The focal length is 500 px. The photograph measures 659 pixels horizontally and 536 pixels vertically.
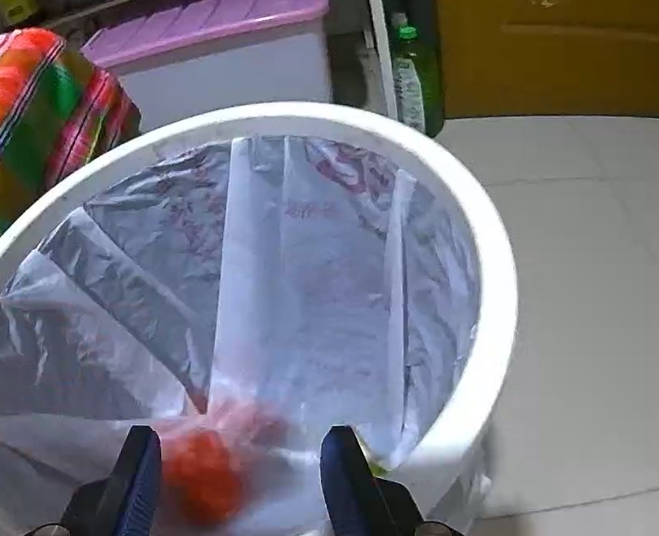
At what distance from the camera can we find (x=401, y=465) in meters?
0.121

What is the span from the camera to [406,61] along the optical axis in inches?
35.98

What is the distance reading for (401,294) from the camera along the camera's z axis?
263 mm

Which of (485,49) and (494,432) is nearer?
(494,432)

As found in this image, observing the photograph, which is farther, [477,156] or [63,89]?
[477,156]

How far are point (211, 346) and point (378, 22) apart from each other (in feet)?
2.327

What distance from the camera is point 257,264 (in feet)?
1.008

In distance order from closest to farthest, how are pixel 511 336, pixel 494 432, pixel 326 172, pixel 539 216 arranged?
pixel 511 336
pixel 326 172
pixel 494 432
pixel 539 216

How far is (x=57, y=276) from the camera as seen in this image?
0.246 metres

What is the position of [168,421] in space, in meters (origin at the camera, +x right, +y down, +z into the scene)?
(-0.108, 0.104, 0.316)

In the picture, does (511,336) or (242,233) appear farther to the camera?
(242,233)

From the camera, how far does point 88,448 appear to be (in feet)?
0.758

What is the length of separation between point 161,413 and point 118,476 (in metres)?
0.254

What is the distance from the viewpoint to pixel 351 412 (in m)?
0.329

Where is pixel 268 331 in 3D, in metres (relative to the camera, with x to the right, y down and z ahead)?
(-0.041, 0.043, 0.332)

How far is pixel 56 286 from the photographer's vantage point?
0.244m

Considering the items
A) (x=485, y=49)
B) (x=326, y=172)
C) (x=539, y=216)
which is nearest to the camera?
(x=326, y=172)

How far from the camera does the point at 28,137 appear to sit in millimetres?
303

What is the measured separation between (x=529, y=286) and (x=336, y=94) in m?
0.708

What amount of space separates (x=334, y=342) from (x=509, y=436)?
0.389 metres

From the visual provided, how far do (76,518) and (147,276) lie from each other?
0.782 ft

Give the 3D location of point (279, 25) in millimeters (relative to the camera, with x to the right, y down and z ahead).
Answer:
(-74, -445, 841)

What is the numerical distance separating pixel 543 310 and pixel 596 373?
129 mm
